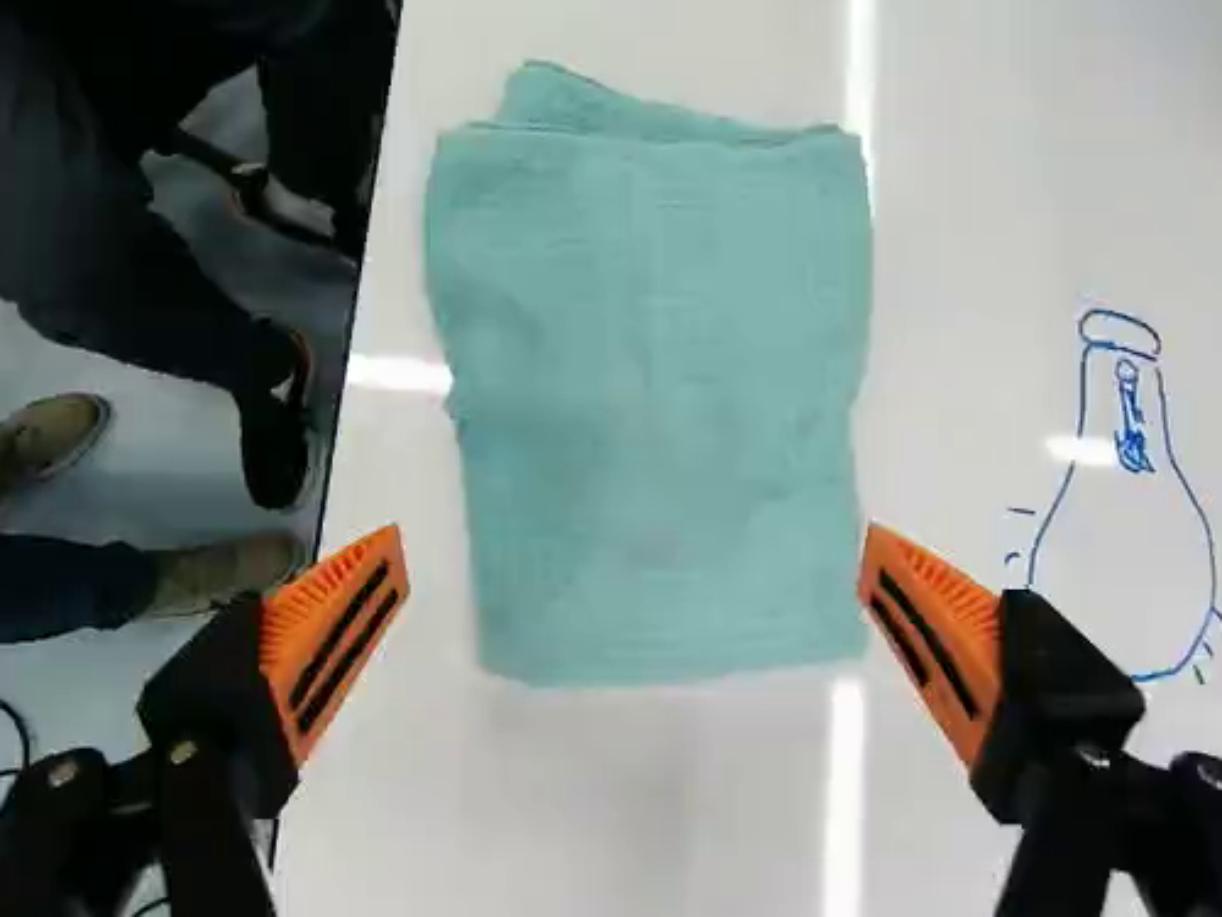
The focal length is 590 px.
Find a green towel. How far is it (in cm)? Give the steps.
Pixel: (653, 267)
Edges: (647, 103), (647, 681)
Span in pixels = 681 - 103 = 578 px
Actual span ~ 24.1 cm
Distance = focal length * actual span / span in pixels = 590 * 24.1 / 578 = 24.6 cm
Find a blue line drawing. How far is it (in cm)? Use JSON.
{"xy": [1135, 358], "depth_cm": 27.7}
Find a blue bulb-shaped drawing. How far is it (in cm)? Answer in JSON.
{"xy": [1120, 558], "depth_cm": 25.7}
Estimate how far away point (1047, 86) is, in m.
0.298
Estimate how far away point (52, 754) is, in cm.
86.4
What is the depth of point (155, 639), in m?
0.900
